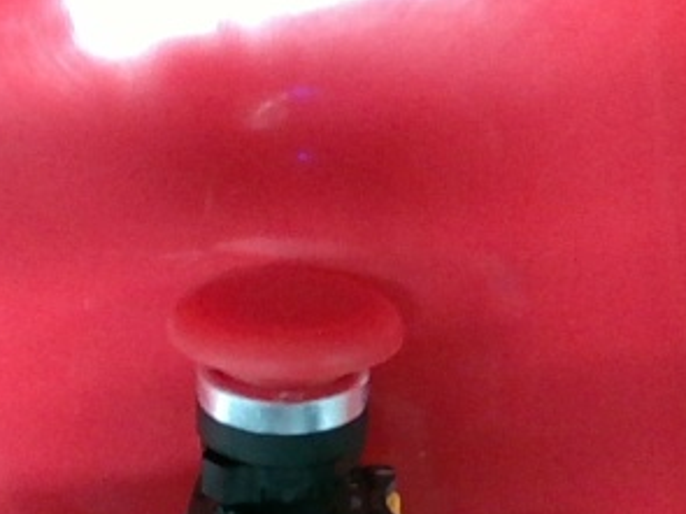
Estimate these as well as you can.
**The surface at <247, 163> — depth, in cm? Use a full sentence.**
Seen from the camera, the surface at <247, 163> lies at a depth of 16.1 cm.

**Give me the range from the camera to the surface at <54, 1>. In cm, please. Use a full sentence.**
The distance between the lens and the surface at <54, 1> is 15.3 cm.

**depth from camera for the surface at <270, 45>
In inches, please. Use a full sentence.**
From where the picture was taken, the surface at <270, 45> is about 6.1 in away.

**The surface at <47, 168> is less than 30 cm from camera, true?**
yes

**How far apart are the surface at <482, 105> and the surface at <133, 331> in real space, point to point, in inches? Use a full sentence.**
The estimated distance from the surface at <133, 331> to the surface at <482, 105> is 3.0 in.

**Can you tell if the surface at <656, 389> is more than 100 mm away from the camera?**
yes

